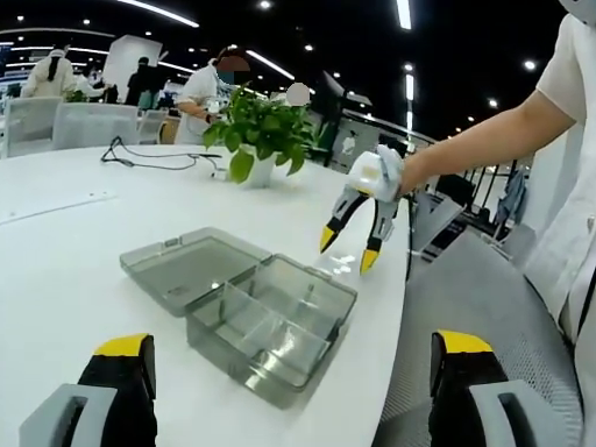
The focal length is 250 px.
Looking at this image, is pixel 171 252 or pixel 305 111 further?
pixel 305 111

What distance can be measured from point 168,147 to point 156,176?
1.852 ft

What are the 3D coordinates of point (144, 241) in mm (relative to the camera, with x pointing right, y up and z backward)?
(-229, -26, -316)

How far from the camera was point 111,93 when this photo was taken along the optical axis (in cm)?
256.4

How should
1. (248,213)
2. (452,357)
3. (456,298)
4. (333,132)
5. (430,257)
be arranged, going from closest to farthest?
(452,357) < (456,298) < (248,213) < (333,132) < (430,257)

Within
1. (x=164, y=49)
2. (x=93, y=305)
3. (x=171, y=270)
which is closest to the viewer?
(x=93, y=305)

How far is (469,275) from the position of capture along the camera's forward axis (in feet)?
0.959

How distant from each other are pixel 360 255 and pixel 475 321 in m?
0.304

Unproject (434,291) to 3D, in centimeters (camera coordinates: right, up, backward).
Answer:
(21.9, -10.7, -33.8)

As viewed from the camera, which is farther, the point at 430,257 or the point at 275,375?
the point at 430,257

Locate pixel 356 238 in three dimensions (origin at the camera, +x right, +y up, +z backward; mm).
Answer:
(147, -36, -601)

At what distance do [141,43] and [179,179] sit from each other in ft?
17.912

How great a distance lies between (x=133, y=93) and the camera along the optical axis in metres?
2.726

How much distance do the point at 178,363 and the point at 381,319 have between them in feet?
0.875

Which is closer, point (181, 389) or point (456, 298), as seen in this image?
point (181, 389)

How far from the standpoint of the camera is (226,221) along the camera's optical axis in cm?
46.9

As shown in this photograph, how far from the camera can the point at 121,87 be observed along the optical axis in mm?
3408

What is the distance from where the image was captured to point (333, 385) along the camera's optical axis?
0.643 feet

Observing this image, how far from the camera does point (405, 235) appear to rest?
2.532ft

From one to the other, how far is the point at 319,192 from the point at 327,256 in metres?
0.537

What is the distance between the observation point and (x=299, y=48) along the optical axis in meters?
3.871

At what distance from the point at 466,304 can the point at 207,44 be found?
5.871 meters

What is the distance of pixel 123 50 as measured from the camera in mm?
3103
